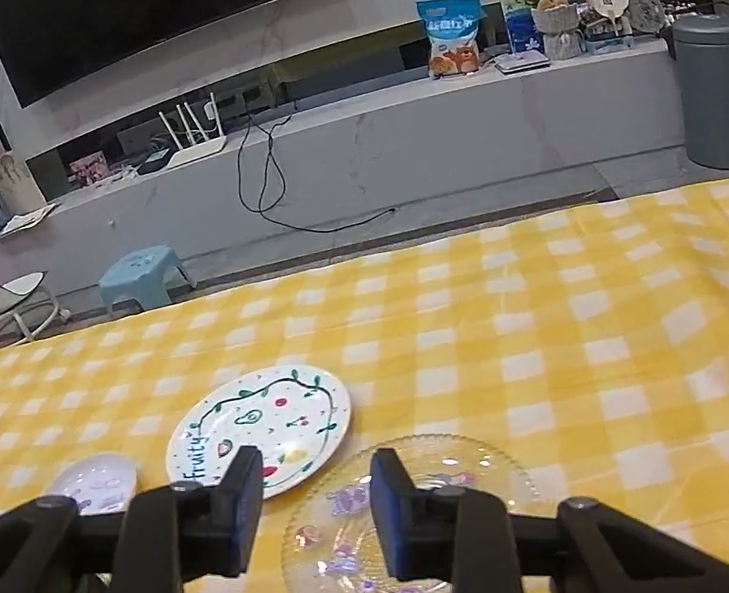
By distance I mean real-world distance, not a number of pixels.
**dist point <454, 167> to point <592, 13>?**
The distance from point <454, 167> to point <592, 13> is 66 centimetres.

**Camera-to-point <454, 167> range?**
The depth of point <454, 167> is 177 centimetres.

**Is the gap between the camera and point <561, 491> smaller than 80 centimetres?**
yes

